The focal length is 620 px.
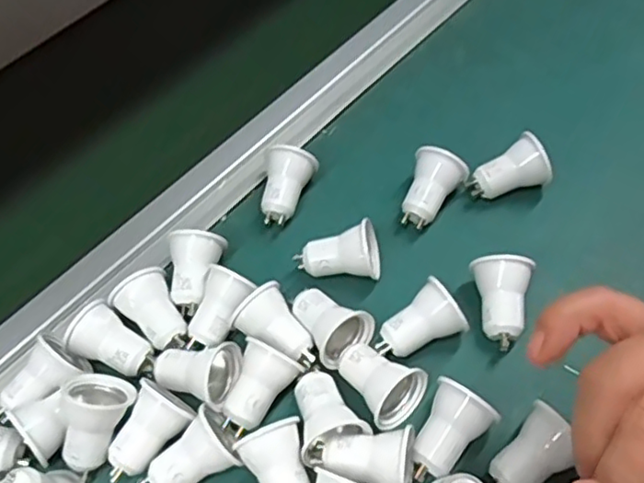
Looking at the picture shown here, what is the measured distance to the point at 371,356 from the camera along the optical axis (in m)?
0.310

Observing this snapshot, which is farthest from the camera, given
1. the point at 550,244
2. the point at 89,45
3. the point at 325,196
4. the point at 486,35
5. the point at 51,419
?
the point at 89,45

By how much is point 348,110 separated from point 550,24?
170 millimetres

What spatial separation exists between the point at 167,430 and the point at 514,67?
0.339 meters

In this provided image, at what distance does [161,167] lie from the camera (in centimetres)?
87.6

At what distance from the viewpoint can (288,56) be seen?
833 mm

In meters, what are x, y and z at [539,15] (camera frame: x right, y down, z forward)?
(0.165, -0.172, 0.471)

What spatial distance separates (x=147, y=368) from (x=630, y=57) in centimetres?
38.4

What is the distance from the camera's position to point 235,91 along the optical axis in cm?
85.3

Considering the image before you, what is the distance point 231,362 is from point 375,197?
0.141 metres

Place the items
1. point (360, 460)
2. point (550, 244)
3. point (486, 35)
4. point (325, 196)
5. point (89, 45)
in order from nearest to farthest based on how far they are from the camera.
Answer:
point (360, 460) → point (550, 244) → point (325, 196) → point (486, 35) → point (89, 45)

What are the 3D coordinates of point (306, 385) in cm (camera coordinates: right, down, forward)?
(-0.7, 7.1, 30.2)

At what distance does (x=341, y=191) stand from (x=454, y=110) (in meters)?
0.105

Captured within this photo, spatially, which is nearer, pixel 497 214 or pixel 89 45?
pixel 497 214

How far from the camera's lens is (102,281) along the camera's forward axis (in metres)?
0.364

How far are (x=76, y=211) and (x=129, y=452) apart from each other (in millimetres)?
620

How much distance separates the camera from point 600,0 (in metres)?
0.471

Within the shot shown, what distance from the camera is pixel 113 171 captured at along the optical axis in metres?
0.854

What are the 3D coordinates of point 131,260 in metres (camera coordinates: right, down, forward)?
(-0.114, 0.012, 0.372)

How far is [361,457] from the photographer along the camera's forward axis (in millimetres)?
276

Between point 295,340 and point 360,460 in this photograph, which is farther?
point 295,340

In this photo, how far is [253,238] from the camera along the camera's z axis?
385 millimetres

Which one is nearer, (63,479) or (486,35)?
(63,479)
